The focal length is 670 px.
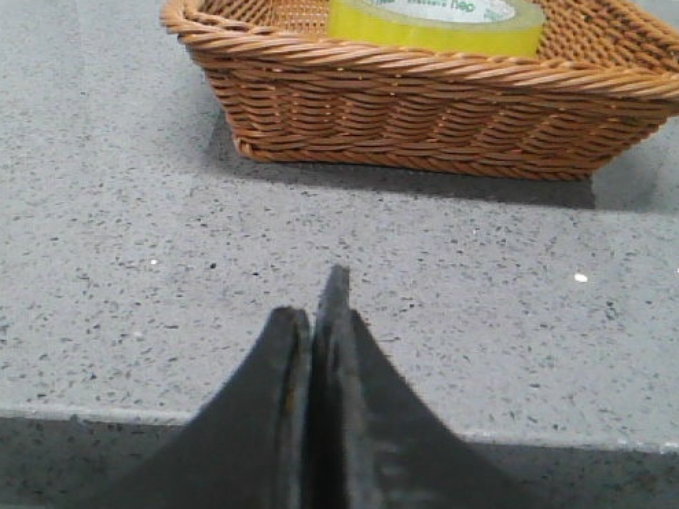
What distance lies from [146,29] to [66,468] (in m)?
0.354

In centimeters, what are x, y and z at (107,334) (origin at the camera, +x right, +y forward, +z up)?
(-7.1, 20.8, -2.4)

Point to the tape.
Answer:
(435,15)

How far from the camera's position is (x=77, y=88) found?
363 millimetres

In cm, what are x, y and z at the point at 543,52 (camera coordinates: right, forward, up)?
(12.8, 42.1, 12.7)

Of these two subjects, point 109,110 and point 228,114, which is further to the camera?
point 109,110

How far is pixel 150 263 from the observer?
23.9 cm

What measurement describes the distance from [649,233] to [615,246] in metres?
0.024

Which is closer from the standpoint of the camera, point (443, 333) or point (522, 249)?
point (443, 333)

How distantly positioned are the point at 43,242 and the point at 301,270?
0.094 m

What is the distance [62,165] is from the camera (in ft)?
0.950

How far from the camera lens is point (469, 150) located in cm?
30.5

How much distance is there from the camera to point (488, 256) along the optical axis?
10.45 inches

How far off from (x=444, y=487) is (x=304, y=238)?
200 mm

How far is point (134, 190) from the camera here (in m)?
0.279

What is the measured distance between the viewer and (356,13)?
0.312 meters

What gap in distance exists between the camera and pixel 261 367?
0.095 m
